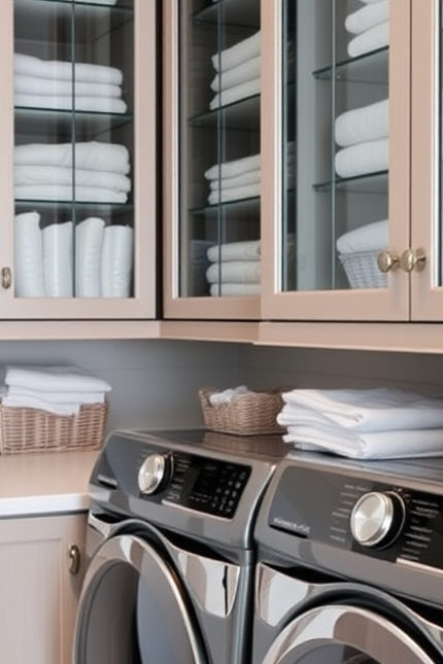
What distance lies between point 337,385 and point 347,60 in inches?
41.2

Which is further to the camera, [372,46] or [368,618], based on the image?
[372,46]

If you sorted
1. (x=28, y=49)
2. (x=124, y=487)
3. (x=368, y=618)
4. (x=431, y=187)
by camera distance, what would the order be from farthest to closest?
(x=28, y=49), (x=124, y=487), (x=431, y=187), (x=368, y=618)

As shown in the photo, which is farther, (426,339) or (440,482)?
(426,339)

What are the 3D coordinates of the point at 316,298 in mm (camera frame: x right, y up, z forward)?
(171, 60, 2149)

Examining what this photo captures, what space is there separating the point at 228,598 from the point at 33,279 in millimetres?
1209

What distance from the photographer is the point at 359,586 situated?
1.57 meters

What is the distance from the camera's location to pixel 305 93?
7.25ft

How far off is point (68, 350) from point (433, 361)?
1.16 metres

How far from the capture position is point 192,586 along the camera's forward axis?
1.95 metres

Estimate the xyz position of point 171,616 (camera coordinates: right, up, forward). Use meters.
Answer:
(-0.08, -0.48, 1.98)

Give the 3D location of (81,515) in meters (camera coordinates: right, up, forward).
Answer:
(-0.30, -0.40, 2.55)

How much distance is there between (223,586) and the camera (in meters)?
1.87

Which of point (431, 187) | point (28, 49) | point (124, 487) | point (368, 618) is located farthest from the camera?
point (28, 49)

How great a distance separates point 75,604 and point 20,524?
230 mm

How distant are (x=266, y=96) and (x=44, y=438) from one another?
119cm

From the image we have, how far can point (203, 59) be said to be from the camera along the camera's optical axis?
2.76 meters

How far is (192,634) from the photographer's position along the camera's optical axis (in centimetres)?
192

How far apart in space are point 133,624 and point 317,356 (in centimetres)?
101

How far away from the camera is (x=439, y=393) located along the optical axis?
2493mm

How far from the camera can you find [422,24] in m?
1.85

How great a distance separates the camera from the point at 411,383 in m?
2.63

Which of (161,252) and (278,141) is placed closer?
(278,141)
